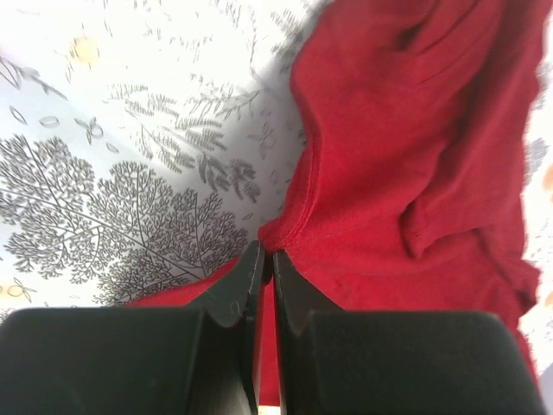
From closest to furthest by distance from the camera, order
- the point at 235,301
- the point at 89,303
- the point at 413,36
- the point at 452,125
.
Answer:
the point at 235,301 → the point at 89,303 → the point at 413,36 → the point at 452,125

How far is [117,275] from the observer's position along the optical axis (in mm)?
202

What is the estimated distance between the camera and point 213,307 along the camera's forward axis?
79 millimetres

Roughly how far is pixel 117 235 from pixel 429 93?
9.09 inches

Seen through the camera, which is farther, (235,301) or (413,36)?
(413,36)

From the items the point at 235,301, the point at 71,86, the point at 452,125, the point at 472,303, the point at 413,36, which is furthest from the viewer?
the point at 472,303

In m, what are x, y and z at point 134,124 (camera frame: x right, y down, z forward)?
(-0.070, -0.044, 0.175)

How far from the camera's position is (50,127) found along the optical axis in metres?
0.159

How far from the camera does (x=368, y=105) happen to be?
22.6cm

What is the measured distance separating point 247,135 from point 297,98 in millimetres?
37

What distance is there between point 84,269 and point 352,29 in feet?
0.689

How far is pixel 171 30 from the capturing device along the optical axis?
166mm

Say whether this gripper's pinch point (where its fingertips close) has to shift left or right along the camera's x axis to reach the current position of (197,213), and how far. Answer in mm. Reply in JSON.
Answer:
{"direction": "left", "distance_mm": 43}

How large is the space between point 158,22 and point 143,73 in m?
0.026

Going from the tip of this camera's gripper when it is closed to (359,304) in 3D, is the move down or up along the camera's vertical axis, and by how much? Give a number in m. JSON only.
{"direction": "down", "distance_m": 0.065}

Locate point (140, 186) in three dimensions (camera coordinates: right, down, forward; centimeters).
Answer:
(-7.2, -1.4, 18.8)

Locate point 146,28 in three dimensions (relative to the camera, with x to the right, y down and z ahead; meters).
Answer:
(-0.059, -0.088, 0.161)

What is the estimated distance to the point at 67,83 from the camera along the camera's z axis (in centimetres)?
15.6

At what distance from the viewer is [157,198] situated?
0.640ft

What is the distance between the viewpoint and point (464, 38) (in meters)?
0.240

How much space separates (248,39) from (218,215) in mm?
104

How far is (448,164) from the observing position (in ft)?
0.874

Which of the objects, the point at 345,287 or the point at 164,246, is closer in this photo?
the point at 164,246

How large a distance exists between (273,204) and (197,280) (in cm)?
7.2

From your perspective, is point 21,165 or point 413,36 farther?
point 413,36

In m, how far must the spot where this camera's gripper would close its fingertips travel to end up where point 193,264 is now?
0.089

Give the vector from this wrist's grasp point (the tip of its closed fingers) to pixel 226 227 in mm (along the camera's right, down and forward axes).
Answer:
(-27, -7, 73)
